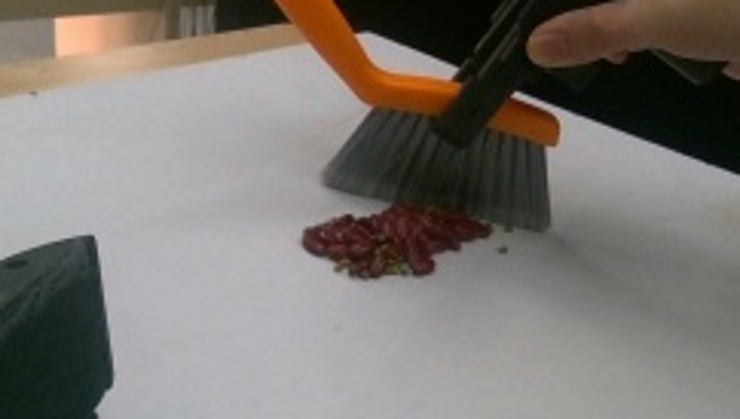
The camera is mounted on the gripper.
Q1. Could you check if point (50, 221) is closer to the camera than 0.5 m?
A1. yes

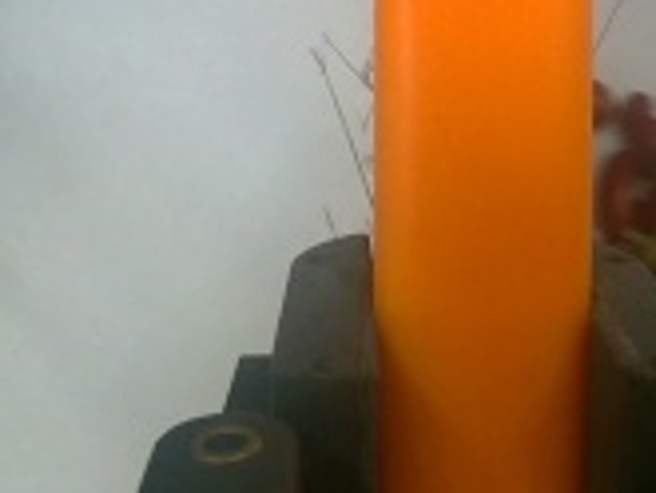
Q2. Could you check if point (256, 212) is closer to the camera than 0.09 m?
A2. no

